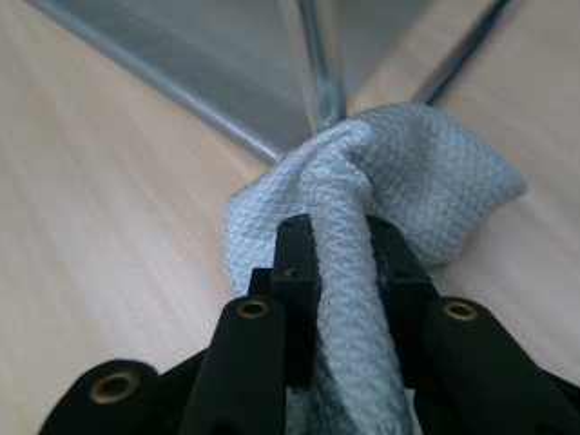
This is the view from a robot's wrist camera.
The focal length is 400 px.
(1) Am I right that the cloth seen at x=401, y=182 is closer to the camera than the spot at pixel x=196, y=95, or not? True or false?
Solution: true
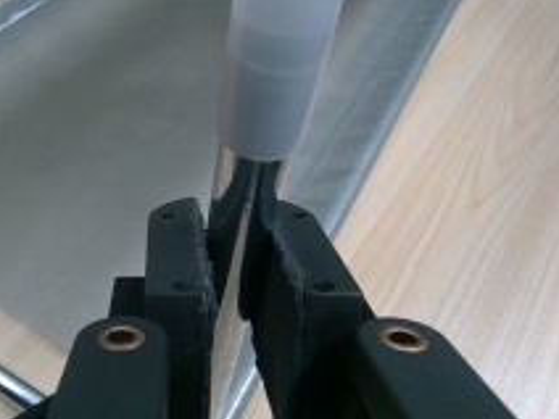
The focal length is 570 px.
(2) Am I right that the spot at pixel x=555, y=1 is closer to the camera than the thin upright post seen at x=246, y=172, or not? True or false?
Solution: false
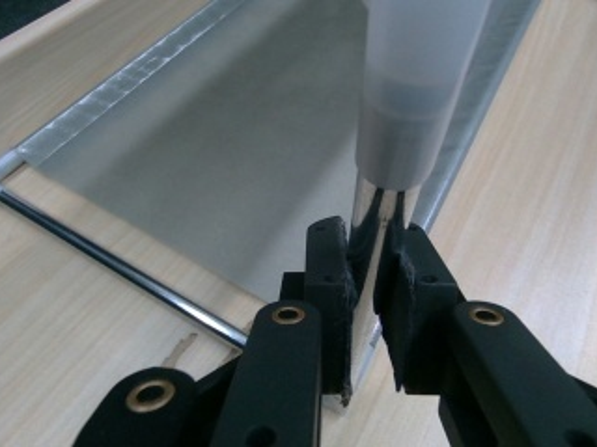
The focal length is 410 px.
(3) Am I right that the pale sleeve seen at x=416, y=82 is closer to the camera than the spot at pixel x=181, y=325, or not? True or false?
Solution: true
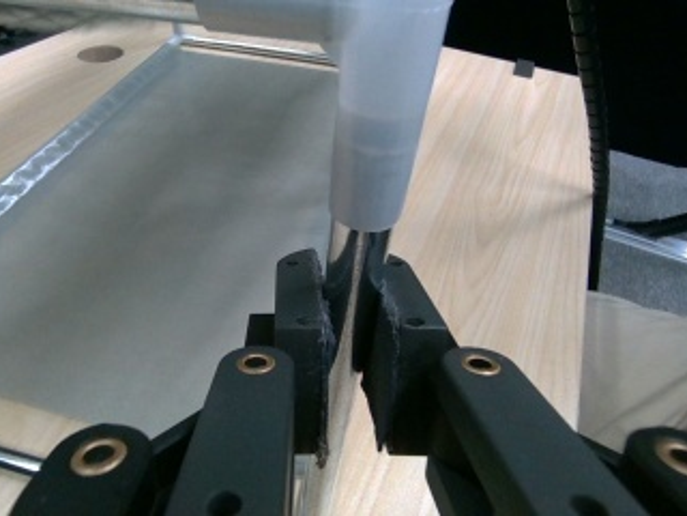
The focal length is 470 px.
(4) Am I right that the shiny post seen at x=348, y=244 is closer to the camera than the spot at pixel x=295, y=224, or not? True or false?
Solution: true
